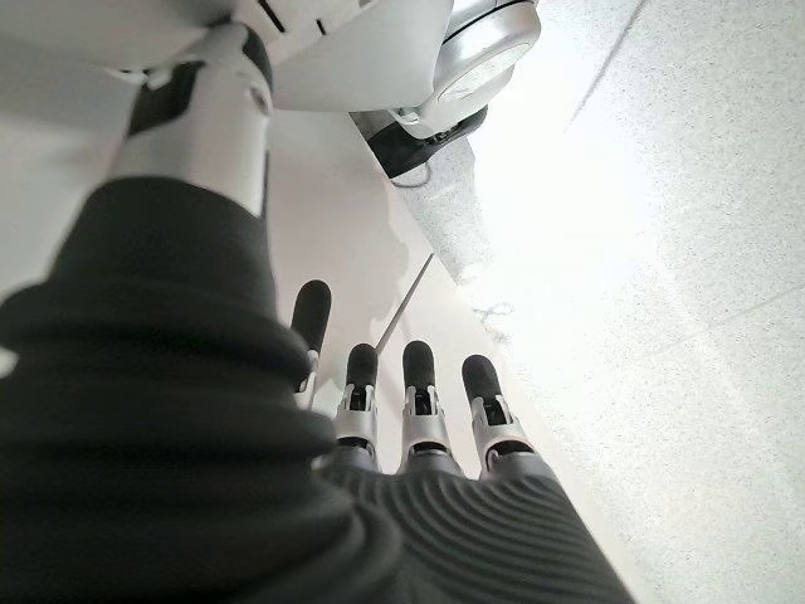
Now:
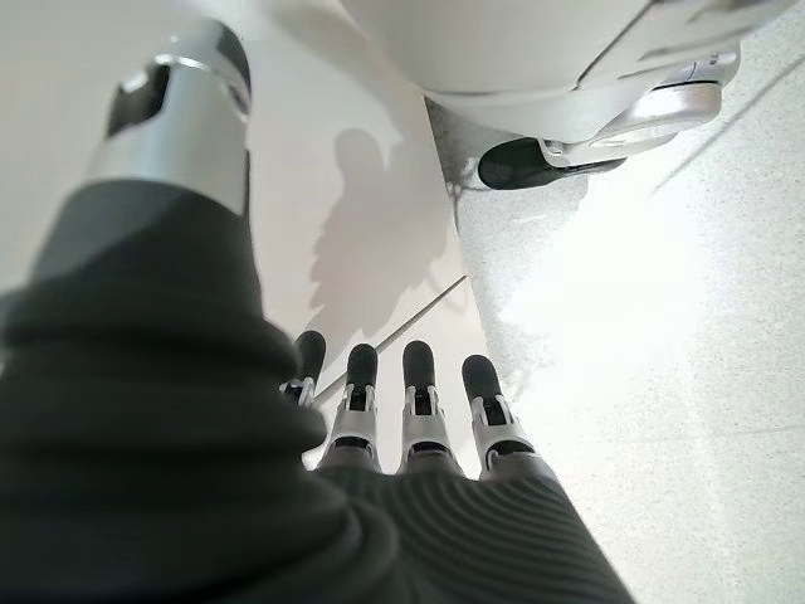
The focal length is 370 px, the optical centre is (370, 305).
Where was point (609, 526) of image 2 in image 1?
[642, 445]
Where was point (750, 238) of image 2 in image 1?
[684, 131]
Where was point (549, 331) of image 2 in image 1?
[526, 280]
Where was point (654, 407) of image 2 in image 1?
[647, 319]
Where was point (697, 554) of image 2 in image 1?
[731, 443]
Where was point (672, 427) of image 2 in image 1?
[669, 333]
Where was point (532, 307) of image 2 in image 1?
[504, 263]
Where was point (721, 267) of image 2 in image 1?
[666, 167]
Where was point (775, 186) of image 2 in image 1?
[693, 75]
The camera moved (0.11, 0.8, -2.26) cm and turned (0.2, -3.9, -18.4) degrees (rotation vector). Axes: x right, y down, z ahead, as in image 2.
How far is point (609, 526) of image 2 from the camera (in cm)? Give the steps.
In image 1: (642, 445)
Lens distortion: small
With the camera's turn undone = (642, 445) rotated by (-0.2, 3.9, 18.4) degrees = (620, 540)
Shift in y = 540 - 526 = 14 px
Pixels from centre = 540 - 305 = 235 px
Depth = (focal length * move down - pixels from centre * move ahead) / shift = (370 * 0.8 - 235 * (-2.26)) / 14 = (296 - (-531.1)) / 14 = 827.1 / 14 = 59.1 cm
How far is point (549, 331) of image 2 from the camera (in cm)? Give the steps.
In image 1: (526, 280)
Lens distortion: small
With the camera's turn undone = (526, 280) rotated by (-0.2, 3.9, 18.4) degrees = (556, 337)
Shift in x = 556 - 549 = 7 px, too small to triangulate
Estimated depth: about 58.7 cm
